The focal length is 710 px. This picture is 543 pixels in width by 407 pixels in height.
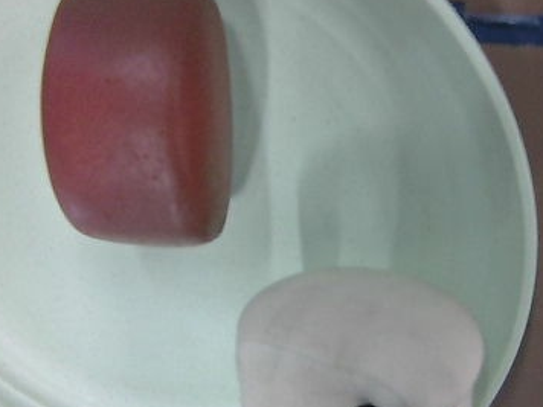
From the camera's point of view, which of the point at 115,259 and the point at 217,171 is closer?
the point at 217,171

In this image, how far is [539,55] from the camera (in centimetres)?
17.0

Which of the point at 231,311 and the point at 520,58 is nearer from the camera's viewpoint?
the point at 520,58

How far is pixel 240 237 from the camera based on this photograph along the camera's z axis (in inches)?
7.91

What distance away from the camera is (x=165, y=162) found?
0.489ft

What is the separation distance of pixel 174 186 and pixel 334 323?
0.049 m

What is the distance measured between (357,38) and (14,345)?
0.142 m

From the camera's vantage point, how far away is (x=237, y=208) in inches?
7.76

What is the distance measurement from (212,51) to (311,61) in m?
0.030

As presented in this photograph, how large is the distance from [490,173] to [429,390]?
53mm

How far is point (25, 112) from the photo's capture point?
0.195 metres

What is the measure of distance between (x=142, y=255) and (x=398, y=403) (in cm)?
9.1

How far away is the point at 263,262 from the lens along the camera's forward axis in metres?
0.203

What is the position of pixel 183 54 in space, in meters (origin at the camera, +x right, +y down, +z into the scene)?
(-0.018, -0.030, 0.147)

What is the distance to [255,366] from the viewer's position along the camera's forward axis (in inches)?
6.71

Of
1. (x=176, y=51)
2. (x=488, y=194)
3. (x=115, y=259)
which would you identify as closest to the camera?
(x=176, y=51)

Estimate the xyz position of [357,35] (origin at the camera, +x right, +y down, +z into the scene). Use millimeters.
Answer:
(20, -40, 166)

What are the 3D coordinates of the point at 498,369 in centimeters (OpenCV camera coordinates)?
(5.7, 4.2, 17.5)

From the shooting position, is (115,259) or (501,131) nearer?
(501,131)

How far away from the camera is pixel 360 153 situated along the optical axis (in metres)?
0.182

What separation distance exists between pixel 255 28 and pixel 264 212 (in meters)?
0.051

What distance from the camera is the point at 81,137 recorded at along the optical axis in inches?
5.86

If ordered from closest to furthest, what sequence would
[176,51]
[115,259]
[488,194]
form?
[176,51], [488,194], [115,259]
